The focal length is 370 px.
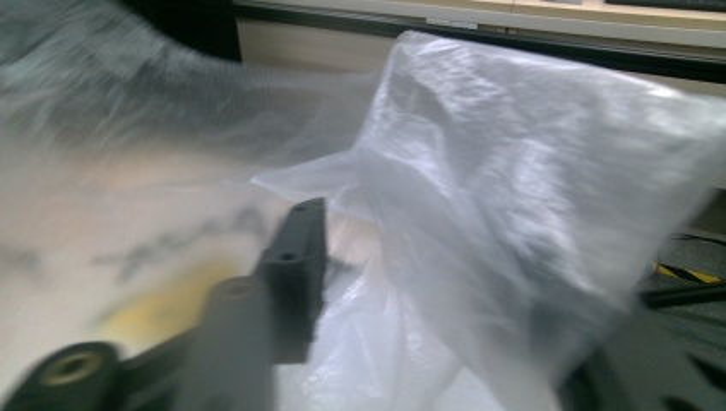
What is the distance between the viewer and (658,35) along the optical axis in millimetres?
1030

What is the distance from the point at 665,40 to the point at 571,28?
243 mm

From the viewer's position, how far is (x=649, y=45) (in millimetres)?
1055

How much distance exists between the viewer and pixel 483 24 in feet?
3.95

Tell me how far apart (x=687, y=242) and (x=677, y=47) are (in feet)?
2.38

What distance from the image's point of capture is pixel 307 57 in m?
1.54

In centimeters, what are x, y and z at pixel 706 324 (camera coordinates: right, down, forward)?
(101.3, 35.2, 109.1)

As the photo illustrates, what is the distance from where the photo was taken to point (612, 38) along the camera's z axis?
3.537 feet

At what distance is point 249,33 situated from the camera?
61.90 inches

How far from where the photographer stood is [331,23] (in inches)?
41.14

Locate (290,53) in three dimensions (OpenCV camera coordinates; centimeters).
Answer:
(-30.4, -63.6, 156.1)

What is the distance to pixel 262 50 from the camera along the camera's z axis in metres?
1.60

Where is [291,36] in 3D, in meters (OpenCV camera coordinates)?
(-0.287, -0.686, 1.512)

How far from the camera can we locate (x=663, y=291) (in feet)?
3.64
